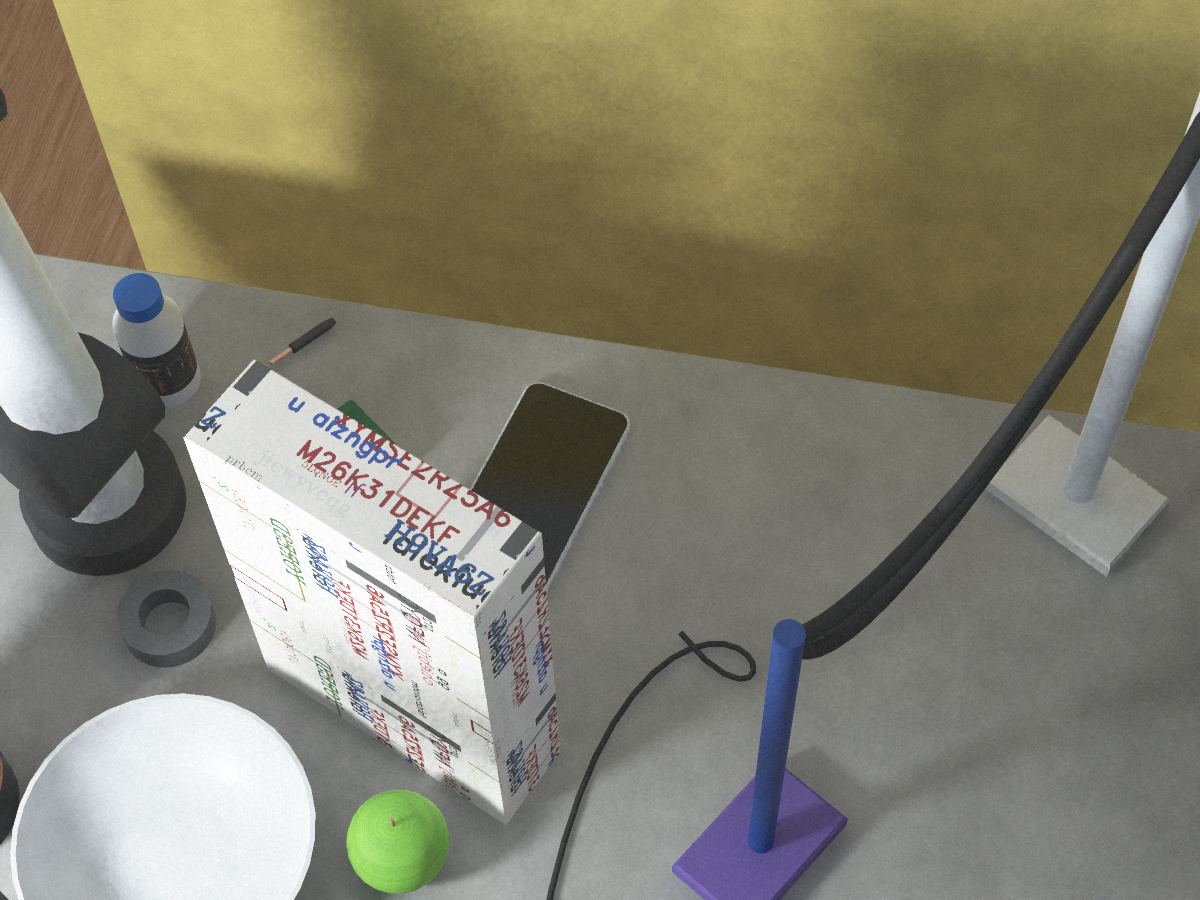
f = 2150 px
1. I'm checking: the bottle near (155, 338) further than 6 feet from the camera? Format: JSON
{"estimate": false}
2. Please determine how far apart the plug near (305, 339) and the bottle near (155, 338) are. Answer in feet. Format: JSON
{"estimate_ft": 0.4}
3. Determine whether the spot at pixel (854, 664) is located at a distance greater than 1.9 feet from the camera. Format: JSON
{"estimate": true}
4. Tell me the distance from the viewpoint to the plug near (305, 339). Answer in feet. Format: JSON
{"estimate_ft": 4.8}
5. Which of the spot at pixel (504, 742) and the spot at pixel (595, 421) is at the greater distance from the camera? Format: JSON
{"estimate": "spot at pixel (595, 421)"}
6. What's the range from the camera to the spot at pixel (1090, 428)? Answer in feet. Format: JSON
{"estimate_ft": 4.3}
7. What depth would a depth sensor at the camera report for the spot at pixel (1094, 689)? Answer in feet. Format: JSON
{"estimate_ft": 4.4}
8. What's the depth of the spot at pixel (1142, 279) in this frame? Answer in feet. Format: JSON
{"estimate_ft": 3.9}
